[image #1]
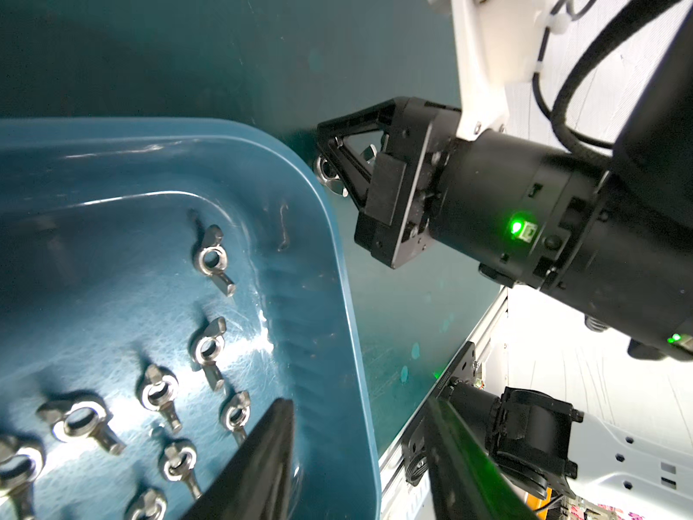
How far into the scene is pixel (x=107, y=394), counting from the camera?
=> 13.1 centimeters from the camera.
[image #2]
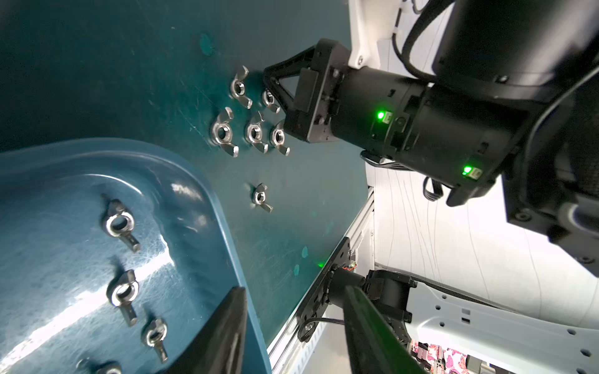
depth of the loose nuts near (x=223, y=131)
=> It's 19.0 centimeters away.
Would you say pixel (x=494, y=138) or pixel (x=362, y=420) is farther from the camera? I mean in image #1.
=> Pixel (x=362, y=420) sits farther back.
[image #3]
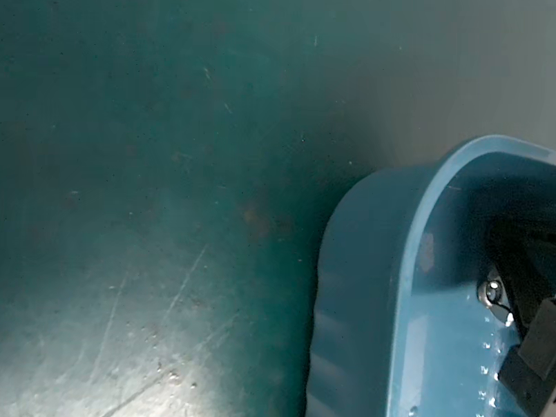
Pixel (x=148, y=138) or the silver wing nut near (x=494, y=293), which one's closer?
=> It looks like pixel (x=148, y=138) is nearer.
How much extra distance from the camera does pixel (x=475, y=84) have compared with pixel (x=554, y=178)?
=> Depth difference is 5.4 centimeters.
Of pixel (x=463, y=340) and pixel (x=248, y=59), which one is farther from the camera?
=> That would be pixel (x=463, y=340).
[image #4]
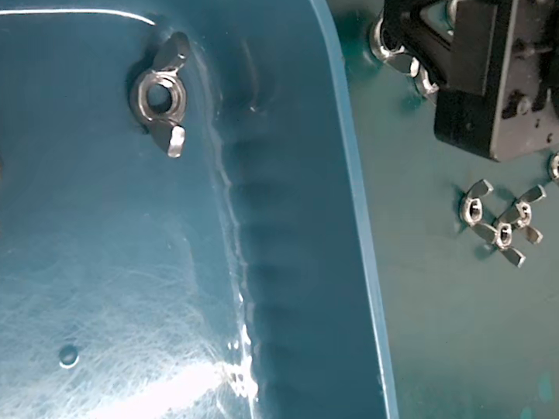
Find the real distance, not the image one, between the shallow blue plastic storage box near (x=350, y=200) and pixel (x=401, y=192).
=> Best guess: 10.5 centimeters.
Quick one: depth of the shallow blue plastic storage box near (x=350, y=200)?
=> 16.7 centimeters or so.
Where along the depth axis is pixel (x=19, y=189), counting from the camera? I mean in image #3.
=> 14.4 centimeters.
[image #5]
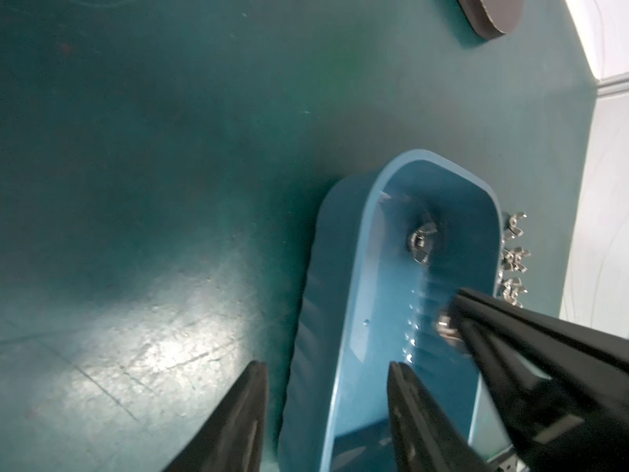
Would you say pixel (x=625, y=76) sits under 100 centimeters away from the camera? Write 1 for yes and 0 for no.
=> 1
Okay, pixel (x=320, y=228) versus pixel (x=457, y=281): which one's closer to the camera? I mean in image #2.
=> Going with pixel (x=320, y=228).
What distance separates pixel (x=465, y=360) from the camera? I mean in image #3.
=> Somewhere near 23.7 centimeters.
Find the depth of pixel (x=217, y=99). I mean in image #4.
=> Its depth is about 19.9 centimeters.
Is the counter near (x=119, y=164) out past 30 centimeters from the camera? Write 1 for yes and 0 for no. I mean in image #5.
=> 0
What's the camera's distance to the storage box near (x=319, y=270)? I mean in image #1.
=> I'd say 14.6 centimeters.
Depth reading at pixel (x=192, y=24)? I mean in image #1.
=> About 14.2 centimeters.
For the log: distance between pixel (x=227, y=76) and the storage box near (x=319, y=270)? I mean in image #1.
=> Around 10.7 centimeters, point to point.
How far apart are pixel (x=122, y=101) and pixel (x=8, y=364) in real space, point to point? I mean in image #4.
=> I'd say 8.6 centimeters.
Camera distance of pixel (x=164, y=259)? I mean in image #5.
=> That's 14.1 centimeters.
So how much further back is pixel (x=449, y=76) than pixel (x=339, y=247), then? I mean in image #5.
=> by 10.4 centimeters
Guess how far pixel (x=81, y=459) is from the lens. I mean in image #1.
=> Roughly 12.7 centimeters.
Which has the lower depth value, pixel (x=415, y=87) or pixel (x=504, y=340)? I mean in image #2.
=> Pixel (x=415, y=87) is closer.
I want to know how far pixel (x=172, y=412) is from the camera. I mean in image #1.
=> About 15.0 centimeters from the camera.
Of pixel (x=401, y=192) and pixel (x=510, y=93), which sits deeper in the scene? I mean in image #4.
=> Pixel (x=401, y=192).
